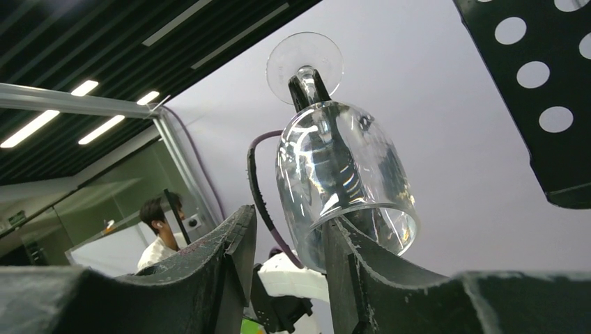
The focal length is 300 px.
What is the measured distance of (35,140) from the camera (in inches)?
110.72

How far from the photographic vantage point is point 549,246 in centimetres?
69.5

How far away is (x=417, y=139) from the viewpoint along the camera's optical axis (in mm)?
736

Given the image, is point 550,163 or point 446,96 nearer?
point 550,163

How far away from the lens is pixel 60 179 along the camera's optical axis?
3941mm

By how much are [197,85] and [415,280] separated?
0.89 m

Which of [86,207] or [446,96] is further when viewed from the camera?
[86,207]

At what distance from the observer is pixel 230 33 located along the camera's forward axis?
2723 mm

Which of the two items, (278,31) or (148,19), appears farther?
(148,19)

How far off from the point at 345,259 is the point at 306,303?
498 millimetres

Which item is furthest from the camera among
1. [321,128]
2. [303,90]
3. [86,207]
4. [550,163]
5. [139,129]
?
[86,207]

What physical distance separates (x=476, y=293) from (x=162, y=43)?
2.78 meters

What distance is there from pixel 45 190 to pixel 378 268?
4.84 metres

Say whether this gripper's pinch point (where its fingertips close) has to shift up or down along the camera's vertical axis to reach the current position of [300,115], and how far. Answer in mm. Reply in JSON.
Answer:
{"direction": "up", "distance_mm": 50}

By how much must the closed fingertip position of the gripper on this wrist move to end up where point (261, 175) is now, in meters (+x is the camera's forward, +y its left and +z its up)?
(0.683, 0.090, 0.002)

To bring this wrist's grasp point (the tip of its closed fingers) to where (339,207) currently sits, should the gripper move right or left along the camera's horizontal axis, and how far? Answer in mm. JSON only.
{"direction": "right", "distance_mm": 22}

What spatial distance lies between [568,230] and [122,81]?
2.97 meters

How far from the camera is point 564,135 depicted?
0.25m

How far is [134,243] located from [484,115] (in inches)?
150.56

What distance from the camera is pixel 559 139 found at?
254 mm

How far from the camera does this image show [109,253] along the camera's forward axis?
3.36 meters

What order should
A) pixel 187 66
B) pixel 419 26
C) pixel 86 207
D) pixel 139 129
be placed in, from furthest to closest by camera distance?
pixel 86 207 → pixel 139 129 → pixel 187 66 → pixel 419 26

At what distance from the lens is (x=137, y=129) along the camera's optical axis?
3.71 meters

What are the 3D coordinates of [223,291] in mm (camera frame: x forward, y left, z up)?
(77, 19, -32)

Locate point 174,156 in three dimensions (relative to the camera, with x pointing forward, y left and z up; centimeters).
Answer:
(86.0, 34.7, 3.5)

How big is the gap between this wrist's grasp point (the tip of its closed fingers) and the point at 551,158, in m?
0.26

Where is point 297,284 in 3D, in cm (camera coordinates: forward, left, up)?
(42.8, -0.3, -16.4)
